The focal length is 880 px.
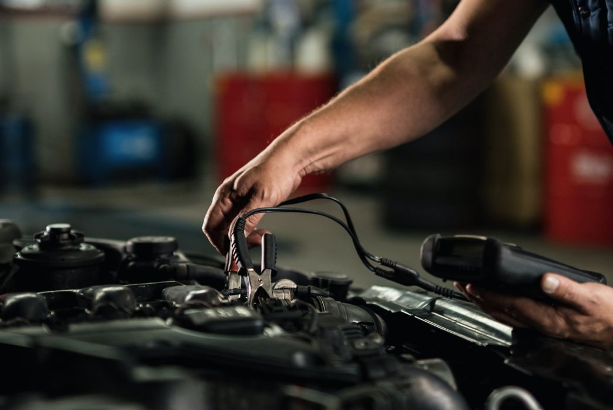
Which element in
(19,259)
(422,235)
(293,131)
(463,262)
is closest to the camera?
(463,262)

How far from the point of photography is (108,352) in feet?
2.56

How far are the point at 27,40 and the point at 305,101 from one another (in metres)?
3.16

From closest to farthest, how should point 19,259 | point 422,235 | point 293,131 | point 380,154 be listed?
point 19,259 → point 293,131 → point 422,235 → point 380,154

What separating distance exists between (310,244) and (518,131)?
5.08ft

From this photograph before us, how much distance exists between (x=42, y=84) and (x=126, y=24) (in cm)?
189

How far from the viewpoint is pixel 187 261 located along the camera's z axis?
1396 millimetres

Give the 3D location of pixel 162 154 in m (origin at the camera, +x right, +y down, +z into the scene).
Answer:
(-1.38, -0.49, 8.39)

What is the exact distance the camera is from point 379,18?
23.9 feet

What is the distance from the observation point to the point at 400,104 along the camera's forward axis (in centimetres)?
157

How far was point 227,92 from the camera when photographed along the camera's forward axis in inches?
301

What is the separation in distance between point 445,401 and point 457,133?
4.74 metres

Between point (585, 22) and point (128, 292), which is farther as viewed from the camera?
point (585, 22)

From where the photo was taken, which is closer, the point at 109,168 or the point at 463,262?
the point at 463,262

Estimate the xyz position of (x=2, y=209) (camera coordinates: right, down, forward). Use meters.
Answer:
(-2.30, 0.03, 6.63)

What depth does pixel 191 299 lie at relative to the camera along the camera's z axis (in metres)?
1.01

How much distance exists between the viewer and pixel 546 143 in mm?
5475

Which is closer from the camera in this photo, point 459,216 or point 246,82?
point 459,216

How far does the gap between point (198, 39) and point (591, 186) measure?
5.67 meters

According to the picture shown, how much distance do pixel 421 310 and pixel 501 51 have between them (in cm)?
60

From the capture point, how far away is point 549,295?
1007mm

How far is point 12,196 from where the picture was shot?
7174 mm

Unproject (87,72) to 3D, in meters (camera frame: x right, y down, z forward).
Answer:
(-1.98, -1.20, 7.93)
